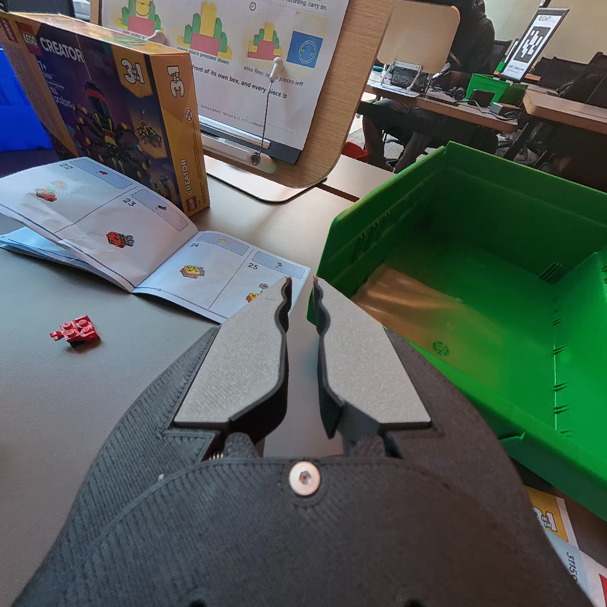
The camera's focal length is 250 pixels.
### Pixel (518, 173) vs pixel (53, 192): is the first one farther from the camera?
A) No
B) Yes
B)

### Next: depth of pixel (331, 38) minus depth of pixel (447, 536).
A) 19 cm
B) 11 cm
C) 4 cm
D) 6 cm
A)

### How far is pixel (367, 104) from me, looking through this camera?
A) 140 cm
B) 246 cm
A)

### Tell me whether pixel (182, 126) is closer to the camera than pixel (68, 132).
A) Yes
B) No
A)

